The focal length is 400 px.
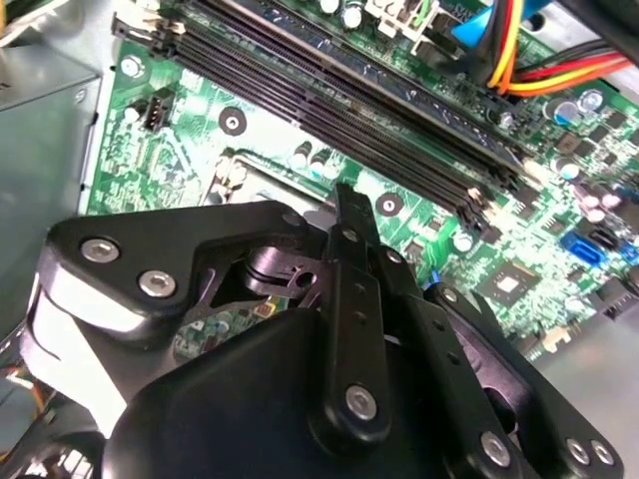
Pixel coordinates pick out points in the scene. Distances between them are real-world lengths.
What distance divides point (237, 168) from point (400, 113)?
0.237ft

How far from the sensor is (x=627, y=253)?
17.3cm

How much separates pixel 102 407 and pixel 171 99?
12.7 cm

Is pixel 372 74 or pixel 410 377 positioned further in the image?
pixel 372 74

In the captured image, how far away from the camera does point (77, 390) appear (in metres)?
0.07

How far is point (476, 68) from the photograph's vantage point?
0.12m

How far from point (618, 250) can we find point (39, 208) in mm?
253

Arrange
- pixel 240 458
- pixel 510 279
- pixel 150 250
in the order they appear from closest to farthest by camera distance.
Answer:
pixel 240 458 → pixel 150 250 → pixel 510 279

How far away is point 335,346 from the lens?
7.3 cm

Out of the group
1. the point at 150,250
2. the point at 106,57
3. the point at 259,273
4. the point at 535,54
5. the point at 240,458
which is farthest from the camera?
the point at 106,57

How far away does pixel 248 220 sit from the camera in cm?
10.4

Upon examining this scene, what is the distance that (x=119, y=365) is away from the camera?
65mm

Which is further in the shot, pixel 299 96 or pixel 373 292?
pixel 299 96

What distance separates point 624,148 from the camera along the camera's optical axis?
15.1 centimetres

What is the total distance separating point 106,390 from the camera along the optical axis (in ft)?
0.21

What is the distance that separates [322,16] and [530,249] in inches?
5.24

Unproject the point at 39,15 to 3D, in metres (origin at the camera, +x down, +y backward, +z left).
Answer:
(-0.079, -0.140, 0.100)

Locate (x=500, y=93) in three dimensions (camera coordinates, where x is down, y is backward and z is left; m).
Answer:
(-0.044, -0.119, -0.055)

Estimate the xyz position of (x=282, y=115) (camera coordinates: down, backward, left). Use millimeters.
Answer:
(-48, -154, 14)

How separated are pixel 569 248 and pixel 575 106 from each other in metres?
0.06

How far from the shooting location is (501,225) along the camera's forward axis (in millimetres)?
154

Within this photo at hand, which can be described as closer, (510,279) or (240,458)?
(240,458)

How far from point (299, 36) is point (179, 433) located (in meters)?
0.11
